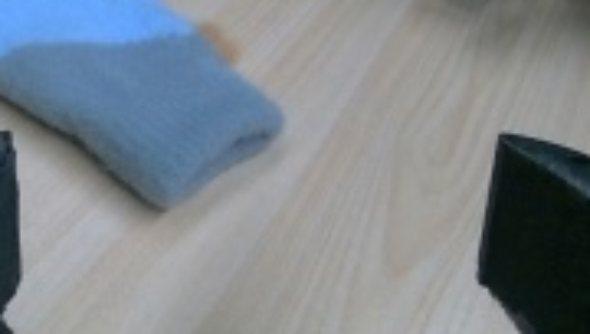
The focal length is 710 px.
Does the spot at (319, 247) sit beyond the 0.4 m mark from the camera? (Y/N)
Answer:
N
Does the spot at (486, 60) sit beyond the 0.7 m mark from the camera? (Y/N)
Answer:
N
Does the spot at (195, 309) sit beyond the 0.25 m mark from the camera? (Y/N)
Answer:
N
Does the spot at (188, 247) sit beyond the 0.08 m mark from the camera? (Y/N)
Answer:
Y
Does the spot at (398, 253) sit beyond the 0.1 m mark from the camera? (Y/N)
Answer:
Y
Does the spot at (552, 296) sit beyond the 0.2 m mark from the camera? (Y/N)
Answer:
N
